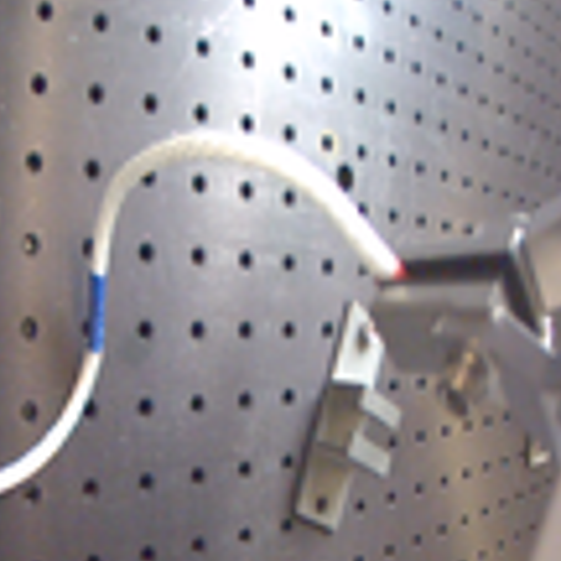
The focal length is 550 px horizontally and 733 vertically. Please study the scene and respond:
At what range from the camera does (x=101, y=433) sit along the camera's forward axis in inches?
8.38

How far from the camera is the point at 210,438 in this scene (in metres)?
0.242

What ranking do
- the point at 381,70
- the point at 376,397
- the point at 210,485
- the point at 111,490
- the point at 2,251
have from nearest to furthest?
the point at 2,251 → the point at 111,490 → the point at 210,485 → the point at 376,397 → the point at 381,70

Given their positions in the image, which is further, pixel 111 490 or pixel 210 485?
pixel 210 485

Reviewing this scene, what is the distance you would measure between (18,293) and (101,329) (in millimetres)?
35

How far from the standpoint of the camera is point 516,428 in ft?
1.275

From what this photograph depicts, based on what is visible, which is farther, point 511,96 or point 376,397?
point 511,96

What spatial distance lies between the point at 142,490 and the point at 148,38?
16.0 cm

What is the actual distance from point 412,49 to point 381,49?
0.030m

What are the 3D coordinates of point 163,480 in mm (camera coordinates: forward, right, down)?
(228, -51, 65)

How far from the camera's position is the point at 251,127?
0.872 feet

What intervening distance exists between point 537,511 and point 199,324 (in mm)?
323

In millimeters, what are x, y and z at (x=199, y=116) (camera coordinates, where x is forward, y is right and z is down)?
(255, -38, -59)

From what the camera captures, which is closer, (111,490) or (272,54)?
(111,490)

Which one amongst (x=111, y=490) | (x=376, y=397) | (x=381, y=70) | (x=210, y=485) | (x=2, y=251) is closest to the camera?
(x=2, y=251)

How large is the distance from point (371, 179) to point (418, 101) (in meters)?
0.062

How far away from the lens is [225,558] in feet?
0.799

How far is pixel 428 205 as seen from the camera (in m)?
0.333

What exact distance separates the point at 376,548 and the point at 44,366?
201 millimetres

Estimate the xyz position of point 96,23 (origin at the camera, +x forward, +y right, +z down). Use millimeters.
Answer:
(235, -86, -91)

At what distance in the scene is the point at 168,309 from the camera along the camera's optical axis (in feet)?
0.764

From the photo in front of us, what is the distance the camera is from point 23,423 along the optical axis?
0.195m

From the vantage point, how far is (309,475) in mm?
268
